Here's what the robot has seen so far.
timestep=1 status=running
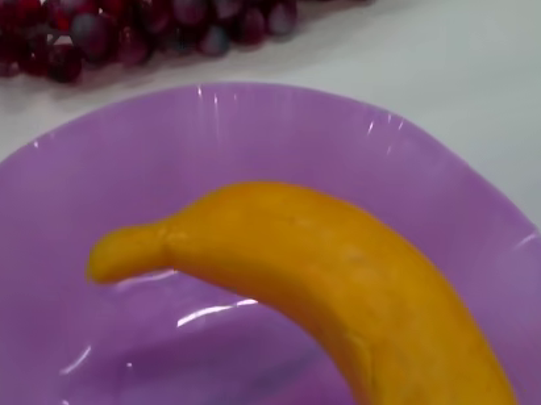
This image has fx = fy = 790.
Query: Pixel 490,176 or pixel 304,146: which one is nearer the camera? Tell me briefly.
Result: Pixel 304,146.
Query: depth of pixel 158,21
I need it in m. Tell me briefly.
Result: It's about 0.404 m away.
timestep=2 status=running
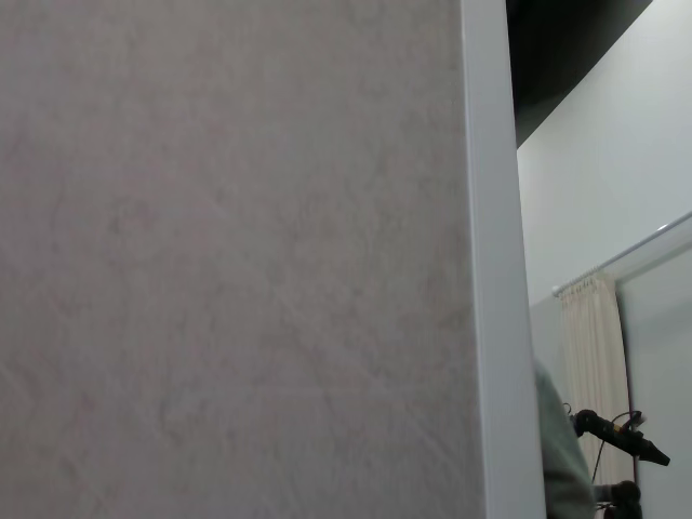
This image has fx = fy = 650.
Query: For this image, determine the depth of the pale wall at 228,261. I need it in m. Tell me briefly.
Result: Depth: 0.667 m.
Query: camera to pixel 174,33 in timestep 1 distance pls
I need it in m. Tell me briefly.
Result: About 0.415 m from the camera.
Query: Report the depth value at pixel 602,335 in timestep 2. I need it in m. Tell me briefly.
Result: Maybe 3.819 m.
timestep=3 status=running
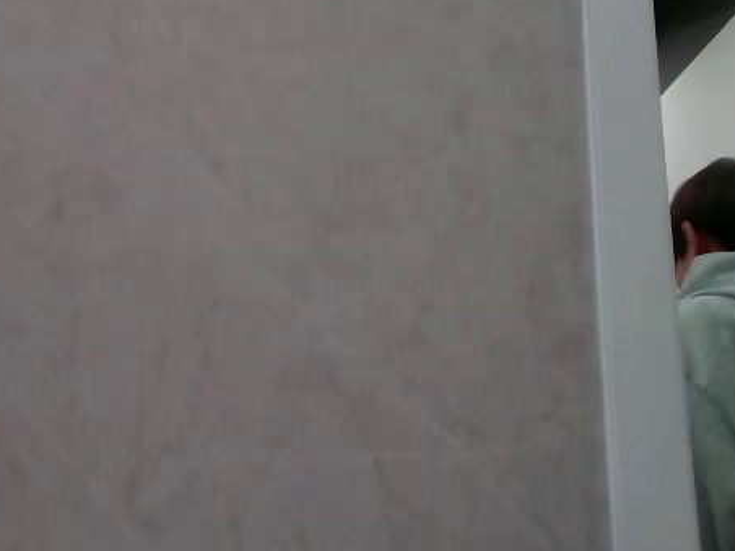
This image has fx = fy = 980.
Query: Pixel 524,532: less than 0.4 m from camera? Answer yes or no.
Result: no
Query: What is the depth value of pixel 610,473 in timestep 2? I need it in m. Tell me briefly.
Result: Around 3.574 m.
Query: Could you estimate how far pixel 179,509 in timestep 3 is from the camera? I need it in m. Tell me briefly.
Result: I'd say 0.617 m.
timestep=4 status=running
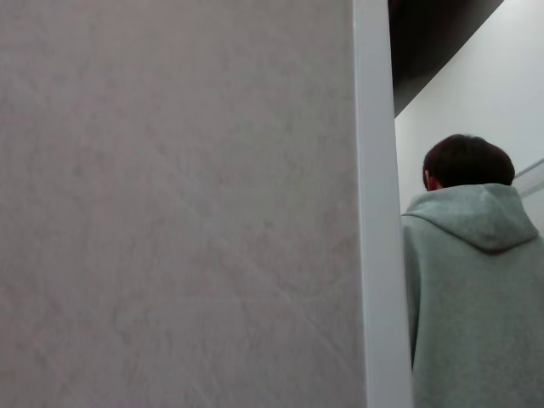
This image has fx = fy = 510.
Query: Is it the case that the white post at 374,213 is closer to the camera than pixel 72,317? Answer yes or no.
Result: no
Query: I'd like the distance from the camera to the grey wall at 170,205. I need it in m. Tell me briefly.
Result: I'd say 0.668 m.
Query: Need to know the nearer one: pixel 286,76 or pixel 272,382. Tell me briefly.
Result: Pixel 272,382 is in front.
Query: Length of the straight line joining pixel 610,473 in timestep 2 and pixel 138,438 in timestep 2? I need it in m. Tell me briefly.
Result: Roughly 3.519 m in a straight line.
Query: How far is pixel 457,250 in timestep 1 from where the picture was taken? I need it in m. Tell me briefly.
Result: Depth: 0.289 m.
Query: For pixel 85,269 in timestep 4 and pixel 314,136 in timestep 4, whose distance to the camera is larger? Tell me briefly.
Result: Pixel 314,136 in timestep 4, by depth.
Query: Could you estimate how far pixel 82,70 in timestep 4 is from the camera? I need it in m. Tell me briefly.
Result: It's roughly 0.705 m from the lens.
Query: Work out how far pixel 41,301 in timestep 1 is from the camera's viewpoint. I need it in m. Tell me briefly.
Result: 0.295 m, roughly.
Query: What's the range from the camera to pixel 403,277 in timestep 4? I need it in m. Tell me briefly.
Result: Pixel 403,277 in timestep 4 sits about 0.701 m away.
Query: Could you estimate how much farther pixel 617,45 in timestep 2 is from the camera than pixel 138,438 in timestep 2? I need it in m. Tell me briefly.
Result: Just about 3.513 m.
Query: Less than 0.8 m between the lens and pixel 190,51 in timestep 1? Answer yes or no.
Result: yes
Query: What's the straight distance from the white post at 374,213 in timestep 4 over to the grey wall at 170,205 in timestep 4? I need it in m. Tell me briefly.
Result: About 0.282 m.
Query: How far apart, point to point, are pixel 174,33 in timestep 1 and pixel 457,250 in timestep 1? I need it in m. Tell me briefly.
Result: The distance is about 0.202 m.
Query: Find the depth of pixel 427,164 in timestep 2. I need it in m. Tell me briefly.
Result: About 0.762 m.
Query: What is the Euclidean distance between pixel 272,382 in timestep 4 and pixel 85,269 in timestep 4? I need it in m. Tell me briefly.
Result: ~0.261 m
